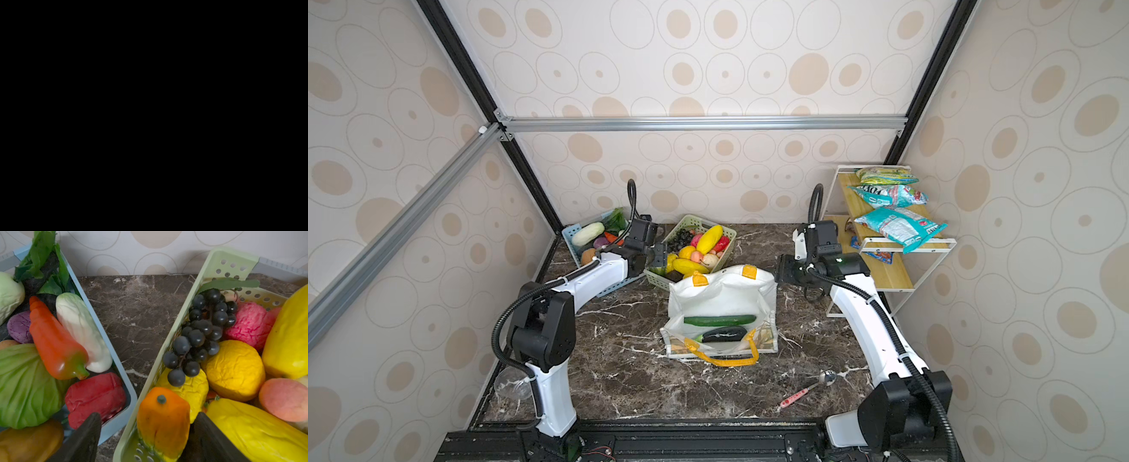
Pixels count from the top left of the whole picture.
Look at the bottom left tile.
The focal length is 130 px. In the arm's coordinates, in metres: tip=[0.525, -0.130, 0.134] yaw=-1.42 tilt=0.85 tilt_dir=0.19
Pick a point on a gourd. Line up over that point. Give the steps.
Gourd: at (161, 418)
Going straight down, the gripper lands at: (146, 420)
Error right in the picture ≈ 0.010 m
Error up in the picture ≈ 0.001 m
Picture right, in the arm's axes = (cos(yaw), sin(yaw)) = (cos(-1.42), sin(-1.42)) = (0.150, -0.989)
Picture up, in the arm's axes = (-sin(yaw), cos(yaw)) = (0.989, 0.150)
Move = error right * picture right + error up * picture up = 0.010 * (0.150, -0.989) + 0.001 * (0.989, 0.150) = (0.002, -0.010) m
New position = tip + move = (0.525, -0.130) + (0.002, -0.010) = (0.527, -0.140) m
Distance to move = sqrt(0.002^2 + (-0.010)^2) = 0.010 m
Lined up before the move (within 0.02 m)? 0.010 < 0.02, so yes
